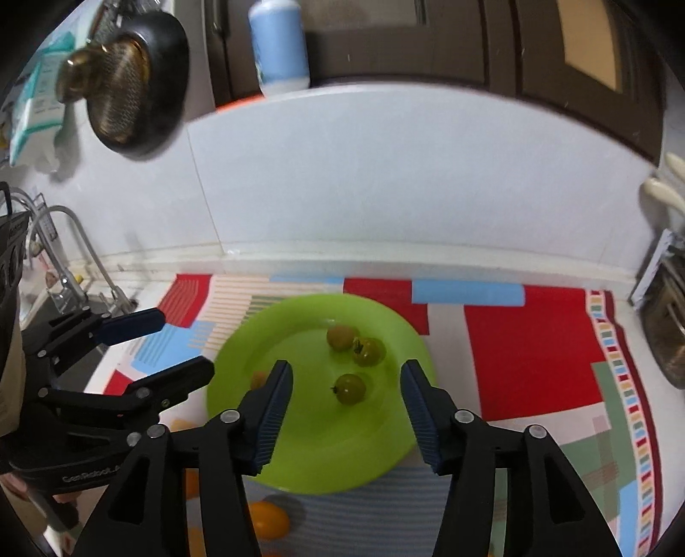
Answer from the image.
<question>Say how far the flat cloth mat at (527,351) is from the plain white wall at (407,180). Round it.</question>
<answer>24 cm.</answer>
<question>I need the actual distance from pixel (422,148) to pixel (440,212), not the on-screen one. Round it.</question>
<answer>8 cm.</answer>
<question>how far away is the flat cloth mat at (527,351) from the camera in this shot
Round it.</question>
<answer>24 cm.</answer>
